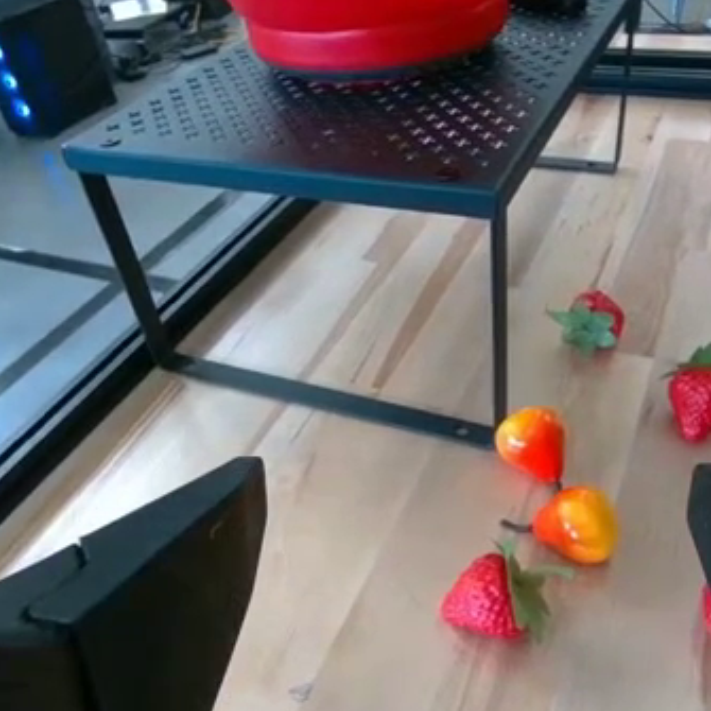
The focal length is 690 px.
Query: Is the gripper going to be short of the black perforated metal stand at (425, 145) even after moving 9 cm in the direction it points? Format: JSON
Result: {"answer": true}
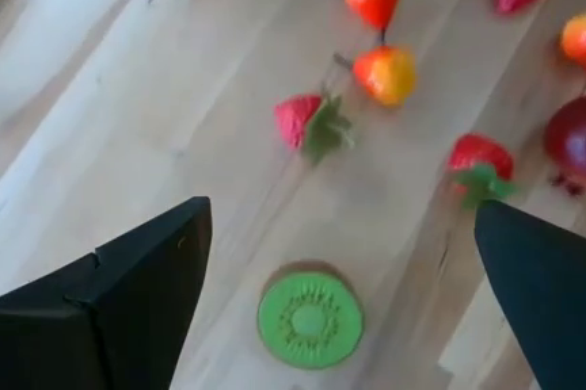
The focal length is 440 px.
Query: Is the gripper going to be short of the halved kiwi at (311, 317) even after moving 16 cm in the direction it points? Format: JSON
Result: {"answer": false}
